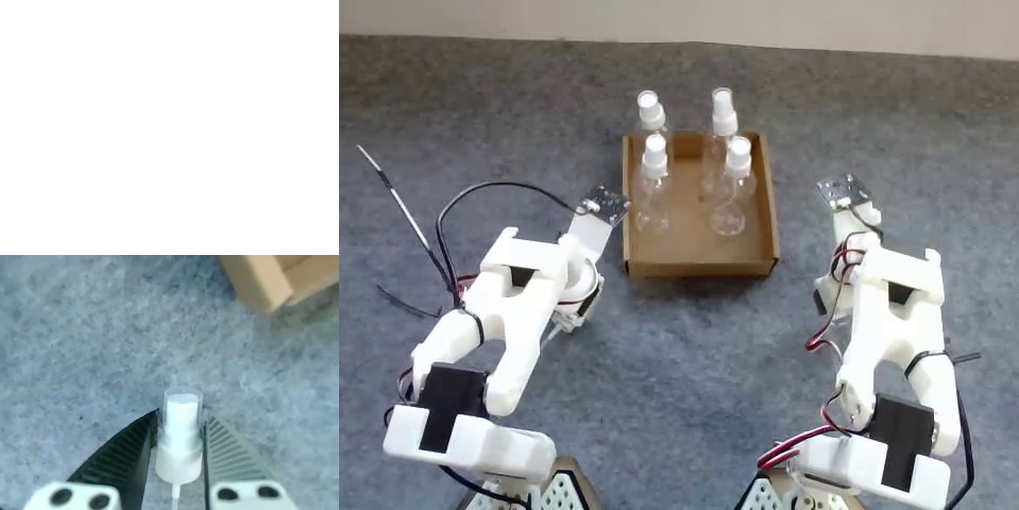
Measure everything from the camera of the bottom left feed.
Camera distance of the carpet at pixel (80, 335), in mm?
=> 108 mm
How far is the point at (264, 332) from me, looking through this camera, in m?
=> 0.102 m
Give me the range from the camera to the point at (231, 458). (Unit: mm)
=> 92 mm
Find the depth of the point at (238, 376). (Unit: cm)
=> 11.0 cm
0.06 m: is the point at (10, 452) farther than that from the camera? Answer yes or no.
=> yes
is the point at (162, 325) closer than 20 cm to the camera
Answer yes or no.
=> yes
